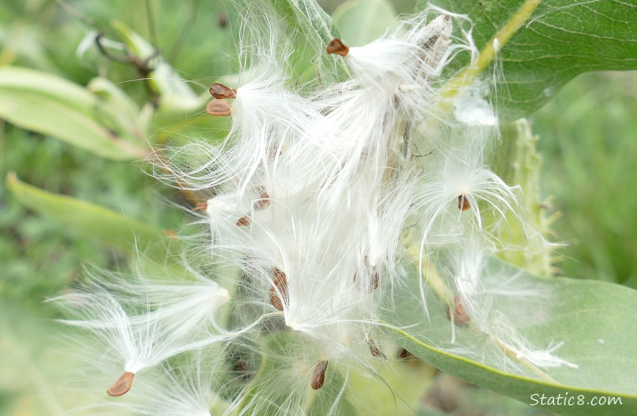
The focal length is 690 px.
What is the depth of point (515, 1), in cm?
13.9
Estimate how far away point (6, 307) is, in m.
0.234
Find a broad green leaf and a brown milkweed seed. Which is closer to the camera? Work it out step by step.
Broad green leaf: at (93, 221), depth ~ 19.8 cm
Brown milkweed seed: at (281, 289), depth ~ 13.4 cm
Depths: 13.4 < 19.8
Closer to the camera: brown milkweed seed
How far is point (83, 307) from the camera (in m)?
0.166
